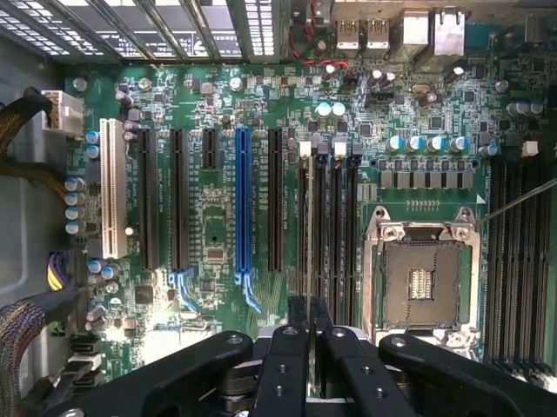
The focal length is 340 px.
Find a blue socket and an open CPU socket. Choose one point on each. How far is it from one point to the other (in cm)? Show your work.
Blue socket: at (243, 200), depth ≈ 21.3 cm
Open CPU socket: at (422, 277), depth ≈ 22.3 cm
Offset across the image ≈ 12.6 cm
Depth offset = 22.3 − 21.3 = 1.0 cm
Distance = √(offset across the image² + depth offset²) = √(12.6² + 1.0²) = 12.6 cm
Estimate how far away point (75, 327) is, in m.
0.210
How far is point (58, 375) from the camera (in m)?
0.221
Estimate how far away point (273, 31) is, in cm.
17.3
